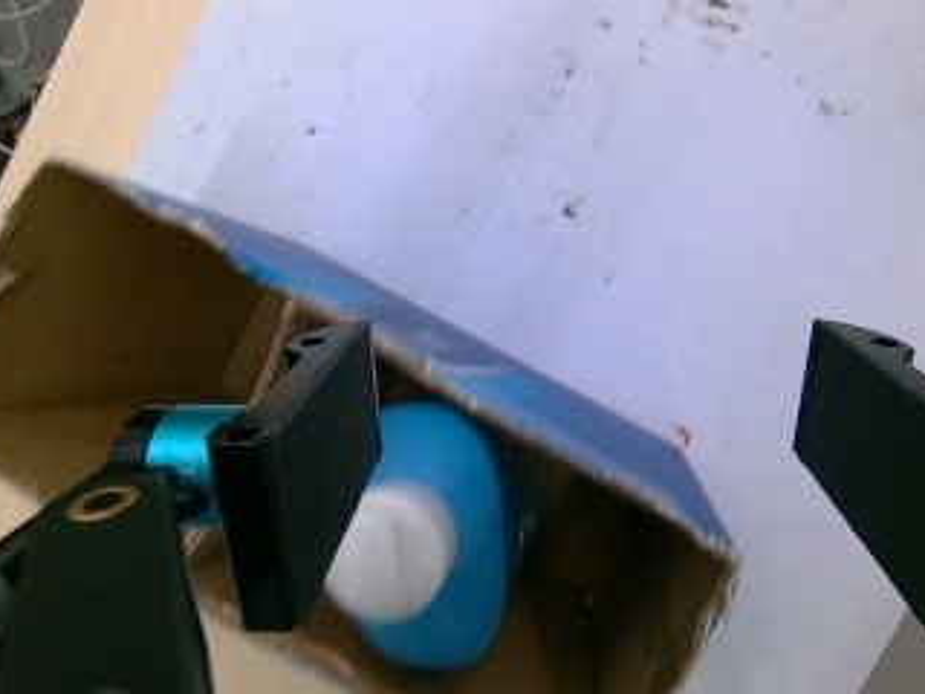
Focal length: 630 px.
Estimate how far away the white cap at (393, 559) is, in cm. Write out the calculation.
Physical size ≈ 3.5 cm
Edges: (365, 622), (425, 491)
Apparent size = √((425 - 365)² + (622 - 491)²) = 144 px
Depth = focal length × physical size / apparent size = 630 × 3.5 / 144 = 15.3 cm
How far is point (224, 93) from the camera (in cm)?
36.3
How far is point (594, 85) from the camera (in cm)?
34.0
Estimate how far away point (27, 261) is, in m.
0.211
